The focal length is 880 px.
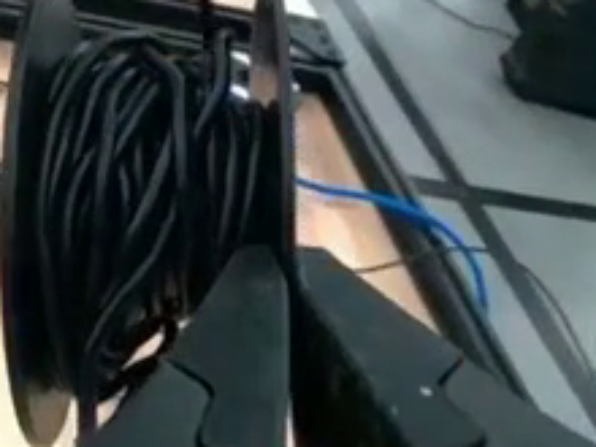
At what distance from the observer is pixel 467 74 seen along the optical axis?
2.76m

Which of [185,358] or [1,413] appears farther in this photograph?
[1,413]

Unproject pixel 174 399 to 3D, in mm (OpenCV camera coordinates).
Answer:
(-9, 13, 67)

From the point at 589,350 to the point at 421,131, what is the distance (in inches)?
28.31

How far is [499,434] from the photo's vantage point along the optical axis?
0.07 m

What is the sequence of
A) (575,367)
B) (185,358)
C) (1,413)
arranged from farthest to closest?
(575,367), (1,413), (185,358)

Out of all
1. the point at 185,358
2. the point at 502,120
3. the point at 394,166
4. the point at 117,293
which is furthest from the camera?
the point at 502,120

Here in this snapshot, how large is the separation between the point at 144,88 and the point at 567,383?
1.85 m

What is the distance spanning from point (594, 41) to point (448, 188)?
0.85m

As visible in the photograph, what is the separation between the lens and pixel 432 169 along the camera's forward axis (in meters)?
2.26

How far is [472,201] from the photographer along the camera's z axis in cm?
223.2

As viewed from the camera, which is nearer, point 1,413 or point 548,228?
point 1,413

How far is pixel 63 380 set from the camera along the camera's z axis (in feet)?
0.42

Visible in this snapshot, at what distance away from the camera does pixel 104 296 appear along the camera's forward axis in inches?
4.84

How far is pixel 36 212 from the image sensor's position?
0.12 metres

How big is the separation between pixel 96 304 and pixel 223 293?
0.04 metres

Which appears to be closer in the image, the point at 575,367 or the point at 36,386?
the point at 36,386

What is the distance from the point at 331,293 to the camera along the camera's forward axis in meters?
0.09

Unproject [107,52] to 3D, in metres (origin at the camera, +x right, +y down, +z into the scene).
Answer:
(-0.029, -0.025, 0.126)

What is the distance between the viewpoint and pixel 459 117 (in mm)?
2544

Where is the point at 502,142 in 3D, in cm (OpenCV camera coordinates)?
(56.8, -23.5, 253.6)

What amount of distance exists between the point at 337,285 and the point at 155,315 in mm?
44

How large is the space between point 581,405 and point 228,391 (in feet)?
6.16
